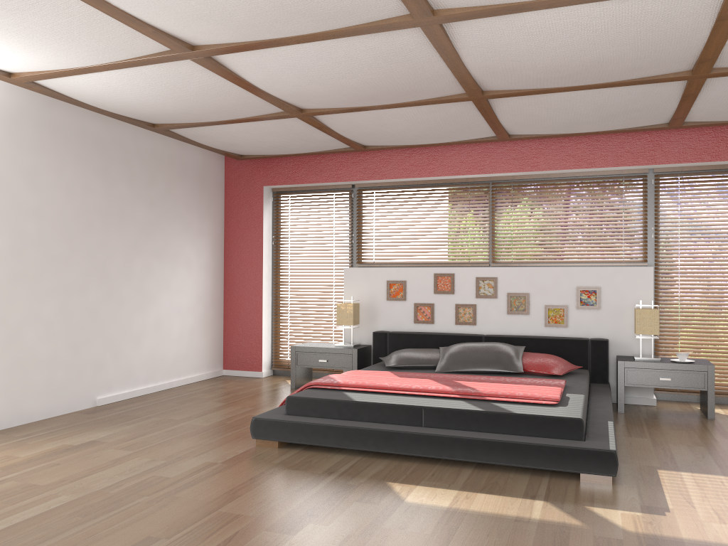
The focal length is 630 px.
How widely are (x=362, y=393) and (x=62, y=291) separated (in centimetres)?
256

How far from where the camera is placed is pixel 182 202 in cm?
639

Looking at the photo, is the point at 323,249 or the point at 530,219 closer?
the point at 530,219

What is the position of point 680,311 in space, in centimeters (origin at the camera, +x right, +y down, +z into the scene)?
(283, 34, 564)

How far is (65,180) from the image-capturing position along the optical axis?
4.99m

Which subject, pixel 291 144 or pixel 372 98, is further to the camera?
pixel 291 144

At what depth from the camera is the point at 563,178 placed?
6.03 m

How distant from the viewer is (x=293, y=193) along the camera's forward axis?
7.01 metres

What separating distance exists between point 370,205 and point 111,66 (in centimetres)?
332

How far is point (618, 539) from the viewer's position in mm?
2605

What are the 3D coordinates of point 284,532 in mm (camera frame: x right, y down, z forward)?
(-339, 1097, 2670)

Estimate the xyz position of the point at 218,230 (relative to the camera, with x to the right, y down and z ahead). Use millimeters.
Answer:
(-1613, -469, 6996)

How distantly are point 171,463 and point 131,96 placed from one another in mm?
2471

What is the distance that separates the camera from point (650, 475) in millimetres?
3469

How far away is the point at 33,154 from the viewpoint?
4711 millimetres

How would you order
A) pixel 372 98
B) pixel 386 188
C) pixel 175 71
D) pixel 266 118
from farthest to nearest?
1. pixel 386 188
2. pixel 266 118
3. pixel 372 98
4. pixel 175 71

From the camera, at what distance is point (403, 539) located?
2594mm

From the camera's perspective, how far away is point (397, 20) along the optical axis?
315 centimetres

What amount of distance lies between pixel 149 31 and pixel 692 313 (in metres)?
4.98

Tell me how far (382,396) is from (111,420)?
2144mm

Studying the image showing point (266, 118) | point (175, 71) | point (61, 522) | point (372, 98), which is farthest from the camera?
point (266, 118)

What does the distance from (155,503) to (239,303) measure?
4.11 m

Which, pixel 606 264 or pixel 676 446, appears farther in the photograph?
pixel 606 264
